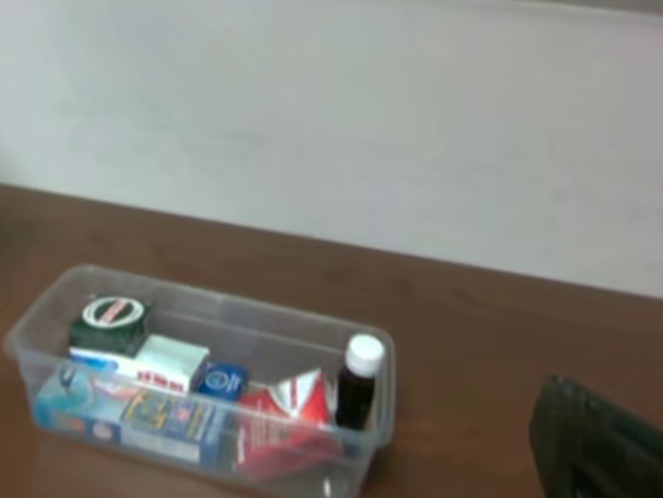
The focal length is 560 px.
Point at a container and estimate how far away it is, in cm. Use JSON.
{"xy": [280, 341], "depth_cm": 54.0}
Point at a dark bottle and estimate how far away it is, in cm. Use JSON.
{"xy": [365, 355], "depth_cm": 46.0}
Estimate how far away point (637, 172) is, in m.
0.717
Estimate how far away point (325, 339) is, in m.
0.527
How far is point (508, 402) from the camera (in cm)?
58.0
